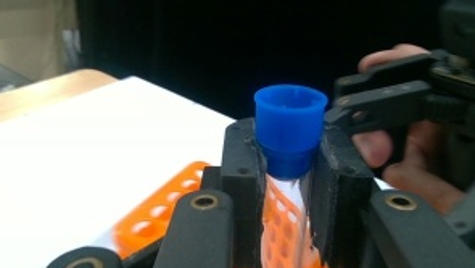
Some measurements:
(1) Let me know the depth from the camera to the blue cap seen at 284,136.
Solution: 8.9 cm.
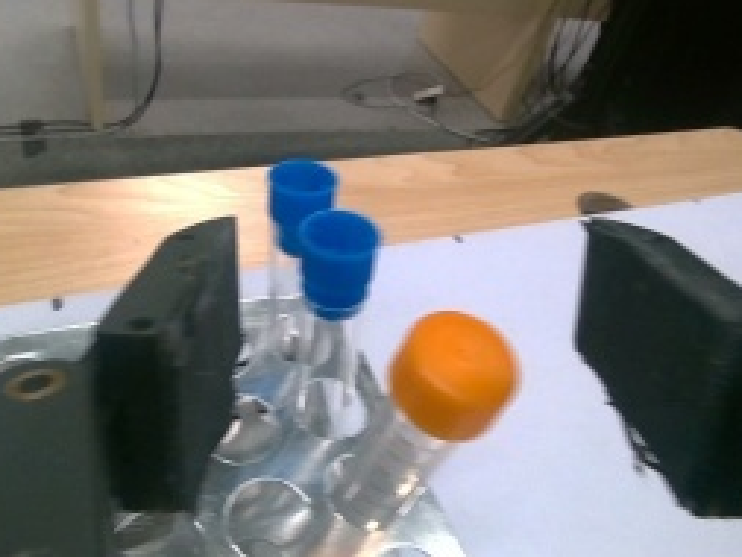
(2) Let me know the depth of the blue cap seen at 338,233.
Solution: 13.2 cm.
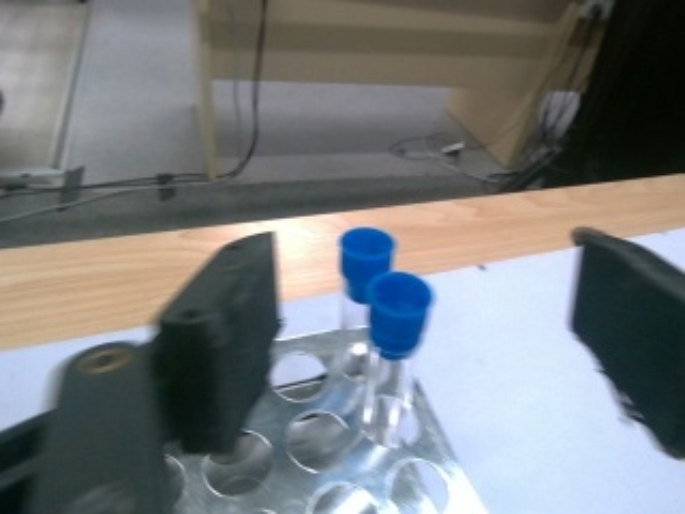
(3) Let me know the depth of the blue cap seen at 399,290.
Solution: 12.0 cm.
